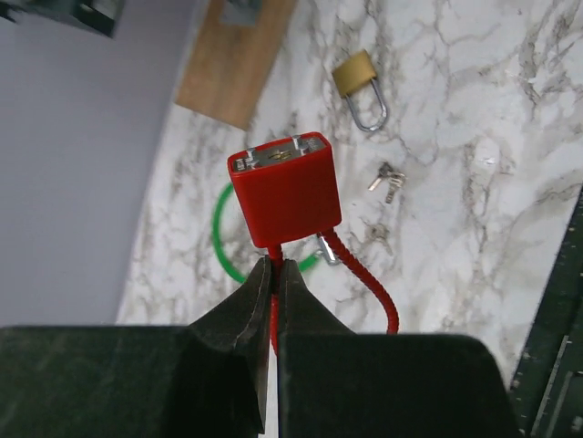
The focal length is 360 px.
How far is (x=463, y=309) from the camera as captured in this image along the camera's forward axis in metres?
0.40

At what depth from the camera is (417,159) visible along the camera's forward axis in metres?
0.44

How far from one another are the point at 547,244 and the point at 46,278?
785 mm

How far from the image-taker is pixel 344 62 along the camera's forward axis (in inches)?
19.57

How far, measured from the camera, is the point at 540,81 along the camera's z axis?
377 mm

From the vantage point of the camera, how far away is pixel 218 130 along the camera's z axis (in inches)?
25.95

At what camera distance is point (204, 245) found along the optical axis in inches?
25.58

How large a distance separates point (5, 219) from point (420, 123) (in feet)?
2.17

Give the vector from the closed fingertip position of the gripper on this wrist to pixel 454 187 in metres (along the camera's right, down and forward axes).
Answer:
(0.194, -0.061, 0.267)

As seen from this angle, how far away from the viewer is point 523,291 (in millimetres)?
367

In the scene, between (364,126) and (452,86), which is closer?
(452,86)

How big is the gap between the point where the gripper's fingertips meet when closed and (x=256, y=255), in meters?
0.44

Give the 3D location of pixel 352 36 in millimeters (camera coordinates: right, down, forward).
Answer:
(84, -271, 515)

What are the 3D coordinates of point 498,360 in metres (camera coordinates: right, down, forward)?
(0.217, 0.145, 0.374)

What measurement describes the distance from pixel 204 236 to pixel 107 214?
230 millimetres

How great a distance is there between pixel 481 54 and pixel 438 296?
28.7cm

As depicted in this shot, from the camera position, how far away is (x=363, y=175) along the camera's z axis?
0.48 metres

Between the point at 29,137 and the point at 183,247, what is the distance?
310mm

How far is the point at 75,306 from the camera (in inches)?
28.19

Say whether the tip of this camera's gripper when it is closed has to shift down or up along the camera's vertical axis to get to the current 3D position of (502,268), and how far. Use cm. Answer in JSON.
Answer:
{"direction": "down", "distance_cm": 3.0}

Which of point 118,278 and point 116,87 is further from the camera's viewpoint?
point 118,278

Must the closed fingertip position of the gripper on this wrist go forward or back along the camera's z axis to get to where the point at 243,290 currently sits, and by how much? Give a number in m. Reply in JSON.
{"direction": "back", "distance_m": 0.044}

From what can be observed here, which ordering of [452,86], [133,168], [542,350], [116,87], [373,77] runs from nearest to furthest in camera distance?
[542,350] < [452,86] < [373,77] < [116,87] < [133,168]

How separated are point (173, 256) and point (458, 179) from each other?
525 mm

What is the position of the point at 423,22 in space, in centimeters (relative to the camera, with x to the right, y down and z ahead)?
(16.7, -26.0, 45.8)

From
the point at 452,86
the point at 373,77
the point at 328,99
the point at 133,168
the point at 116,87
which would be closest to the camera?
the point at 452,86

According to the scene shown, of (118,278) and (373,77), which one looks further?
(118,278)
